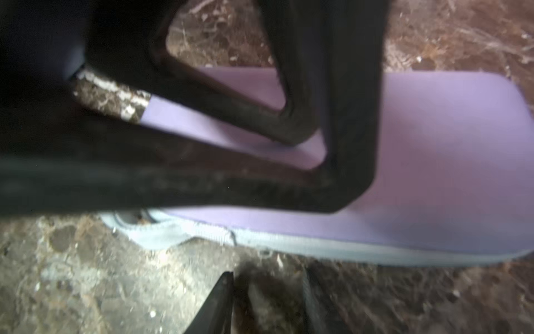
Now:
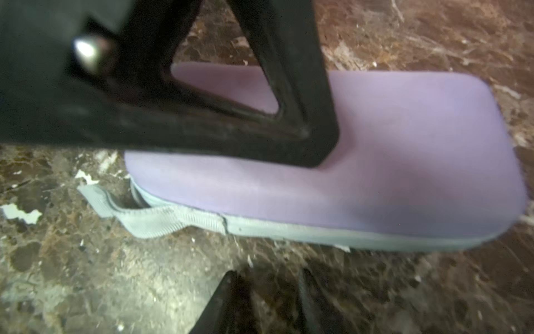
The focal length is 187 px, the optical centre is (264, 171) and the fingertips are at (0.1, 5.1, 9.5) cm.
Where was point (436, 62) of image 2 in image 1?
[490, 59]
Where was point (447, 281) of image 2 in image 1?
[488, 298]
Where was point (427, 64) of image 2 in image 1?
[480, 61]
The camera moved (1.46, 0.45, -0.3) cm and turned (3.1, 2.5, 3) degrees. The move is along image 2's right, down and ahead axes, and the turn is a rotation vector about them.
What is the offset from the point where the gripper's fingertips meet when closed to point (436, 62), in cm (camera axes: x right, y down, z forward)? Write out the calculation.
Same point in image 1: (490, 59)
Lens distortion: small
Corrected for the turn = (490, 59) rotated by (-3.1, -2.5, -3) degrees = (459, 67)
Parallax in x = 459 − 436 = 23 px
Pixels from centre = 459 − 264 = 195 px
Depth = (focal length × move right − pixels from centre × move ahead) ÷ parallax = (187 × 1.46 − 195 × (-0.3)) ÷ 23 = (273.02 − (-58.5)) ÷ 23 = 331.52 ÷ 23 = 14.4 cm
Right of the camera ≈ 13.3 cm
Down from the camera ≈ -7.8 cm
From the fingertips = (right, down, depth) − fingertips = (13.3, -7.8, 14.4) − (0.1, 5.1, 9.5) = (13.2, -12.9, 4.9) cm
If I closed now, would that point be between the fingertips? no
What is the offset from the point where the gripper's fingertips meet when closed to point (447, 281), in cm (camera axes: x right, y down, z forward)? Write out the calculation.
Same point in image 1: (488, 298)
Lens distortion: small
Corrected for the turn = (488, 298) rotated by (-3.1, -2.5, -3) degrees = (483, 295)
Parallax in x = 483 − 447 = 36 px
Pixels from centre = 483 − 264 = 219 px
Depth = (focal length × move right − pixels from centre × move ahead) ÷ parallax = (187 × 1.46 − 219 × (-0.3)) ÷ 36 = (273.02 − (-65.7)) ÷ 36 = 338.72 ÷ 36 = 9.4 cm
Right of the camera ≈ 9.2 cm
Down from the camera ≈ 5.2 cm
From the fingertips = (right, down, depth) − fingertips = (9.2, 5.2, 9.4) − (0.1, 5.1, 9.5) = (9.1, 0.1, -0.1) cm
If I closed now, would that point be between the fingertips? no
